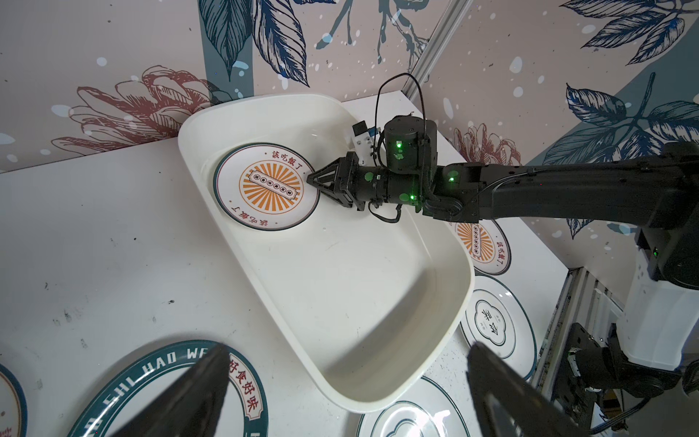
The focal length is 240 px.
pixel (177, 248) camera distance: 35 centimeters
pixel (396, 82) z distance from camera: 81 centimeters
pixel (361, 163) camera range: 44 centimeters
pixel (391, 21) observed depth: 60 centimeters
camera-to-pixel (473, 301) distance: 49 centimeters
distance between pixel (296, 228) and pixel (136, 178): 25 centimeters
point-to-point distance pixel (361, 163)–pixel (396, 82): 51 centimeters
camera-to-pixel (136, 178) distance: 38 centimeters
